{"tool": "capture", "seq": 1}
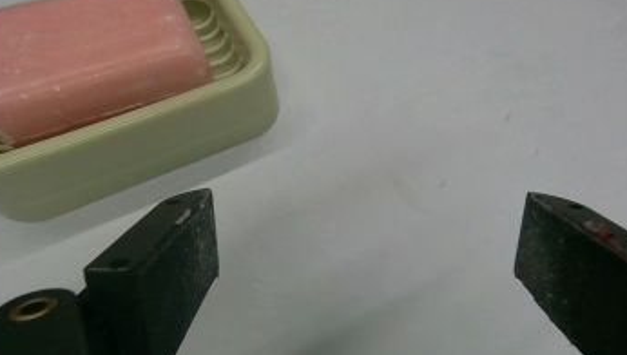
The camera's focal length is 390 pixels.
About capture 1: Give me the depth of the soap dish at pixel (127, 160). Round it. ~15 centimetres
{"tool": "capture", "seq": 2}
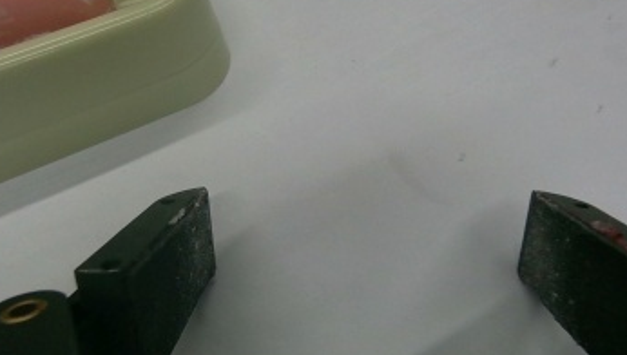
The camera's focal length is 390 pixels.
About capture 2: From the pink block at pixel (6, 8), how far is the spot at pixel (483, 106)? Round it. ~13 centimetres
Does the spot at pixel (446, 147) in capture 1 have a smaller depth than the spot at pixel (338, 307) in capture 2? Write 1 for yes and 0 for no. 0
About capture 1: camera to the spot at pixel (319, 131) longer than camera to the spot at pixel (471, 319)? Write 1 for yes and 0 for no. 1
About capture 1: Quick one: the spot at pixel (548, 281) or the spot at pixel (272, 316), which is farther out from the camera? the spot at pixel (272, 316)
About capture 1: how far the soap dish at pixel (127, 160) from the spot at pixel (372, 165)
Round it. ~10 centimetres
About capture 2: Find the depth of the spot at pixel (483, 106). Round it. ~13 centimetres
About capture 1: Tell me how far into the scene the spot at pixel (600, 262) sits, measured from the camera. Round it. ~7 centimetres
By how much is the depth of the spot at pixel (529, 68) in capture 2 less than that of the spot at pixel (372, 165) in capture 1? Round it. 4 centimetres
